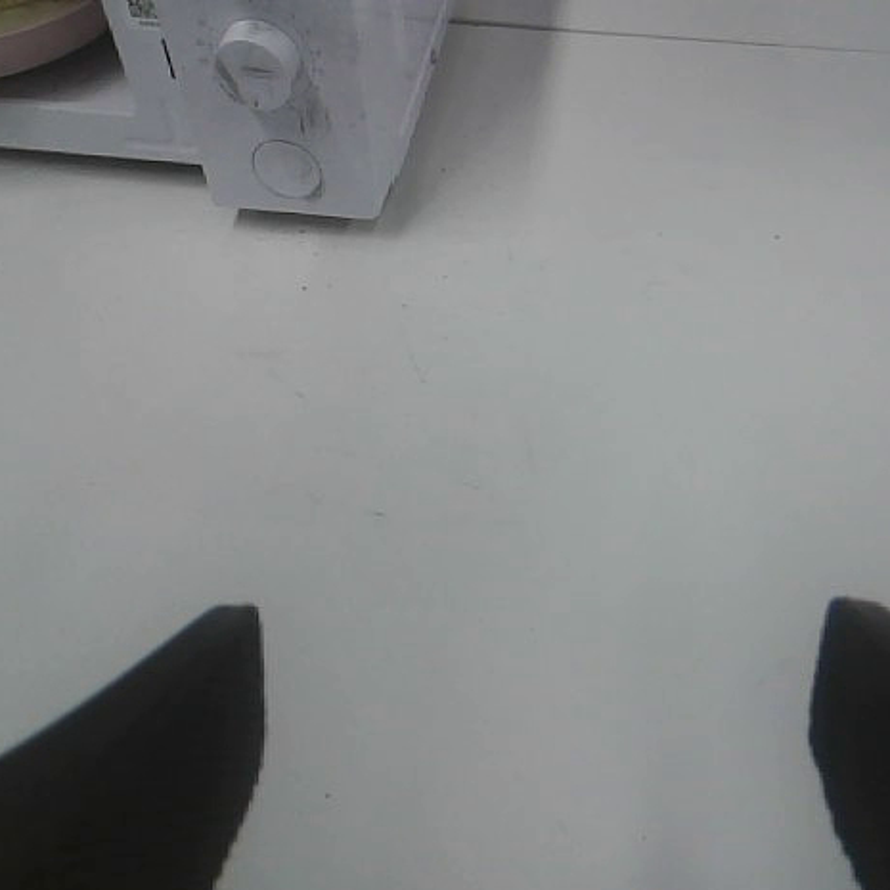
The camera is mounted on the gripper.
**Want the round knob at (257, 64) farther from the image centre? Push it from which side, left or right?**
right

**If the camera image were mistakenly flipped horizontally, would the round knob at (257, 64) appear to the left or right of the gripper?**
right

